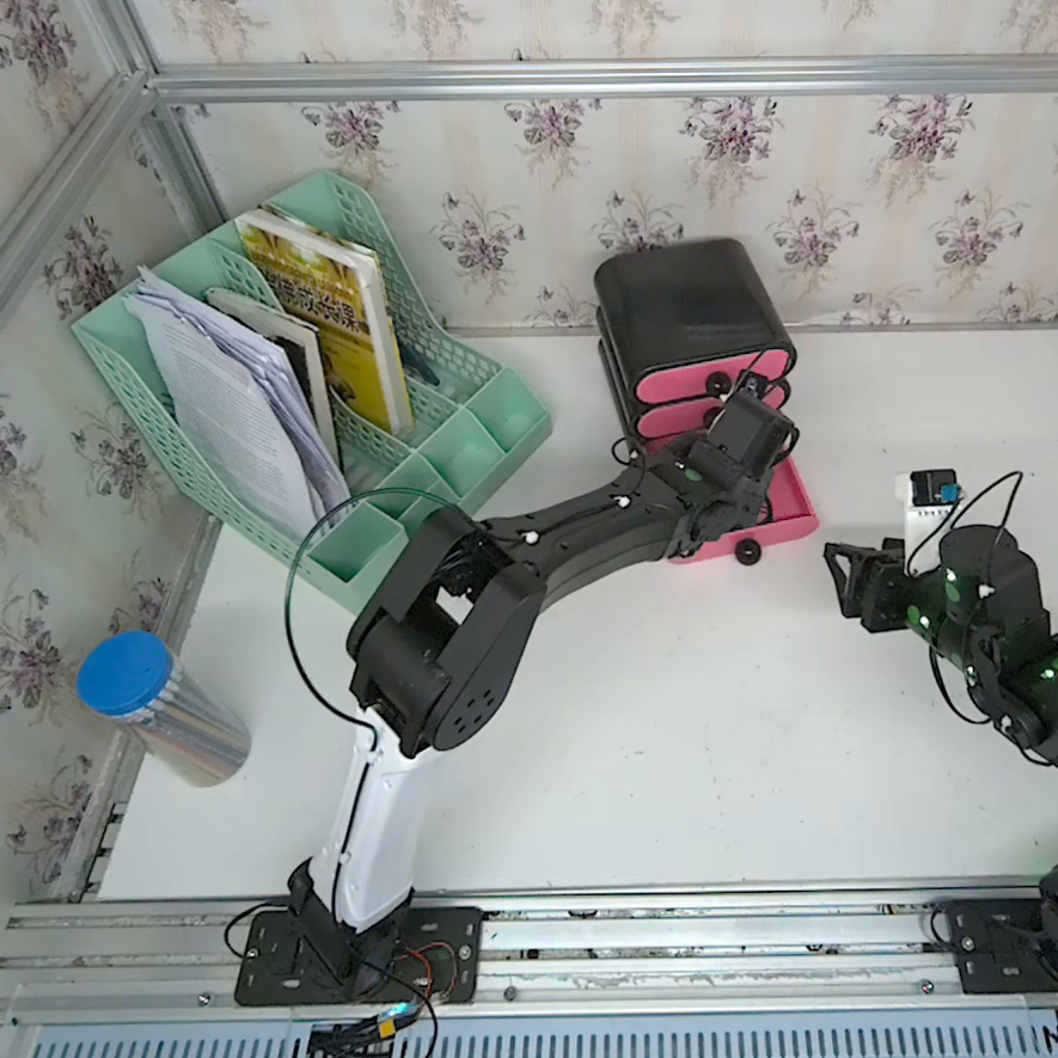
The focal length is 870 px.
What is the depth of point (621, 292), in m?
1.04
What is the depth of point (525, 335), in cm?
126.0
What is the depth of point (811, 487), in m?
1.06
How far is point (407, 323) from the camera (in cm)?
115.1
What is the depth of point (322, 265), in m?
0.93
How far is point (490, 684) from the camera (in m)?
0.53
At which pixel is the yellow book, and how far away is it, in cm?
(328, 281), 94.1 cm
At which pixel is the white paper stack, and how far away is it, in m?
(287, 470), 0.882 m
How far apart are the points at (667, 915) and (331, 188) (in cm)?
85.6
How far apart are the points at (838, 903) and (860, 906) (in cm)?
2.1
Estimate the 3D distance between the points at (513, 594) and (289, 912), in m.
0.36
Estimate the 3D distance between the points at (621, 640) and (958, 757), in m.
0.36
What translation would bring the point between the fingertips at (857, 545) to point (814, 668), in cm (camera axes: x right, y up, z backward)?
-3.0, -13.9, -6.5
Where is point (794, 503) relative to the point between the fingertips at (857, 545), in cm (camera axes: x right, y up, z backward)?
-3.4, 2.3, -17.2
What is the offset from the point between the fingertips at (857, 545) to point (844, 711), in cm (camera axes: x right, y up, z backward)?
-0.6, -17.4, -3.4
